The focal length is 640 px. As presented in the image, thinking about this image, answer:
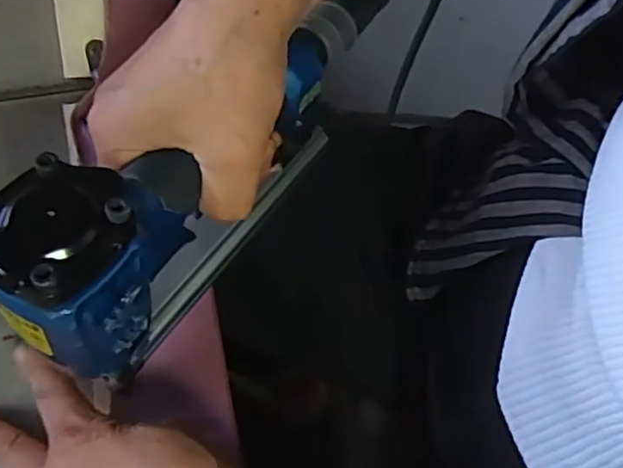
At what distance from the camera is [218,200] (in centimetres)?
25.0

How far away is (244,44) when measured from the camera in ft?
0.752

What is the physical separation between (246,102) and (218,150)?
0.021 meters

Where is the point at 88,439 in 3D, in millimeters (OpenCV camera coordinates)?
(-88, 81, 253)

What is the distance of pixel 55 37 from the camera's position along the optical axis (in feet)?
1.163

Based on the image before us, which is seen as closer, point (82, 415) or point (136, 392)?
point (82, 415)

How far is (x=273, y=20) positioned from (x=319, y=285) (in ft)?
0.795

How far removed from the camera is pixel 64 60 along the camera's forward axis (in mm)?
357

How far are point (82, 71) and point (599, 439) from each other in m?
0.315

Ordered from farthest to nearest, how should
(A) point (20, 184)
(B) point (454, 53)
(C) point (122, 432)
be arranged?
(B) point (454, 53) > (C) point (122, 432) > (A) point (20, 184)

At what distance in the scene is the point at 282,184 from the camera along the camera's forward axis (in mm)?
350

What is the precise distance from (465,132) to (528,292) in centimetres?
18.7

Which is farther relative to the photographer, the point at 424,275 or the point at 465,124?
the point at 465,124

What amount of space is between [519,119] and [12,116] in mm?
278

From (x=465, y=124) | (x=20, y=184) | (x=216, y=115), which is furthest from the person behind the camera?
(x=465, y=124)

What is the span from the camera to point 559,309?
0.262 metres

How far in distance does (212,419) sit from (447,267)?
0.135 m

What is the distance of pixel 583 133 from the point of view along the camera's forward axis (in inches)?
11.84

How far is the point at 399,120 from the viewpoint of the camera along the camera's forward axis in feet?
3.095

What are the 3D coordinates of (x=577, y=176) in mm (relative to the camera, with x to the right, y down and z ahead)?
(123, -26, 290)

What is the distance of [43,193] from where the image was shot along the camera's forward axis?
207 millimetres

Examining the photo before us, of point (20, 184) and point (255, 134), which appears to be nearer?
point (20, 184)

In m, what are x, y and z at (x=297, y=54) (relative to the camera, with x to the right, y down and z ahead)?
(-0.007, -0.084, 0.294)
